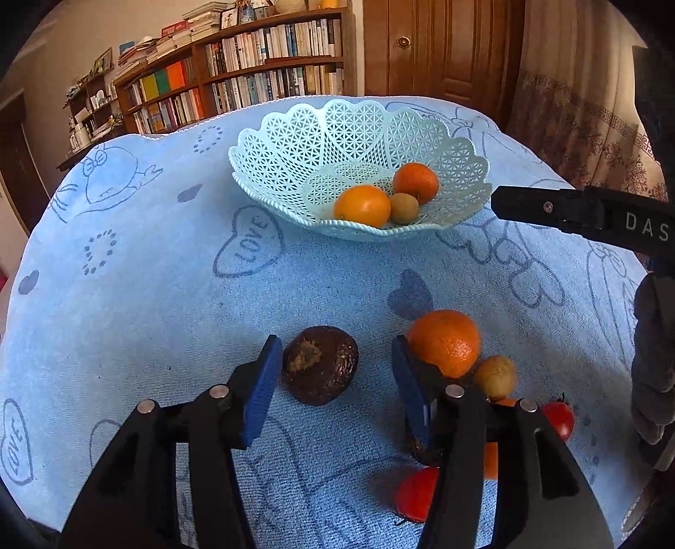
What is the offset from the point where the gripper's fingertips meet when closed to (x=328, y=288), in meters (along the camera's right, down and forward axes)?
(-0.004, -0.028, 0.036)

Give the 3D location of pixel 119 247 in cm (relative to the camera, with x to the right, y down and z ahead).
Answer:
(-22.0, -3.0, 19.5)

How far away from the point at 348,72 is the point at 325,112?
108.4 cm

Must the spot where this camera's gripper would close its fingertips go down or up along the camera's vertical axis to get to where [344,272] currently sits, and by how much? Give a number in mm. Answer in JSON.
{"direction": "up", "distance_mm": 38}

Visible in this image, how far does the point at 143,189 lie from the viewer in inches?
10.77

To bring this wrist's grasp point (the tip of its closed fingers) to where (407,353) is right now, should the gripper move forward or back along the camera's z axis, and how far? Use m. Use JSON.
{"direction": "back", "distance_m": 0.032}

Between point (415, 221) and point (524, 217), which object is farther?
point (415, 221)

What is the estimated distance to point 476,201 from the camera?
0.158 meters

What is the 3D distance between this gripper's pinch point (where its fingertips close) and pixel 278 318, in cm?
4.2

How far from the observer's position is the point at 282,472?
97 mm

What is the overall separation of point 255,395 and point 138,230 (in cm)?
24.2

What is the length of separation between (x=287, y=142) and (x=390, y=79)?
127.3 cm

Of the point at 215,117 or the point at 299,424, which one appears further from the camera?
the point at 215,117

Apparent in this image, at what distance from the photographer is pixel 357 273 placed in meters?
0.174

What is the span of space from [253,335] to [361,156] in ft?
0.720

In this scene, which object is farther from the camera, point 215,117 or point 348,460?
point 215,117

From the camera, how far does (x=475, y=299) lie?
0.157m

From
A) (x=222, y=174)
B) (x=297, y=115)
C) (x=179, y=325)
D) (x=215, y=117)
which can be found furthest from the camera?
(x=215, y=117)

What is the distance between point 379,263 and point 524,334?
4.51 inches

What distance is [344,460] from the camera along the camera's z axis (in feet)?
0.332

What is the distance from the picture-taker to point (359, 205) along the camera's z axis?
0.567ft

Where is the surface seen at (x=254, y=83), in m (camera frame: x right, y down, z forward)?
(-0.428, -1.027, 1.044)

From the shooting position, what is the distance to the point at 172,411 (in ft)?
0.219

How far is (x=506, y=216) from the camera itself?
0.387 ft

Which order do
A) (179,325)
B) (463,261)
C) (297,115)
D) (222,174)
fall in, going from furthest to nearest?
(222,174), (297,115), (463,261), (179,325)

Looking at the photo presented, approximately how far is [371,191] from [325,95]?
36.8cm

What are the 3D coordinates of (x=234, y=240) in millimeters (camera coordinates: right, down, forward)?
(-80, -29, 195)
